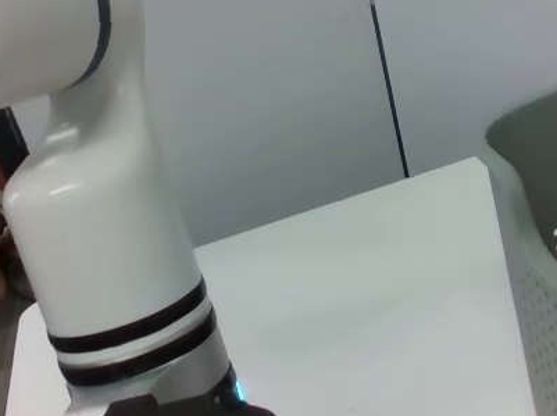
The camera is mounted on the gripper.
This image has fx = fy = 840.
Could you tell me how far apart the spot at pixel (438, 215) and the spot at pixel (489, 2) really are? 248 mm
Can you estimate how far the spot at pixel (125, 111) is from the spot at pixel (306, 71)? 533 mm
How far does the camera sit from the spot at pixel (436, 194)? 783 mm
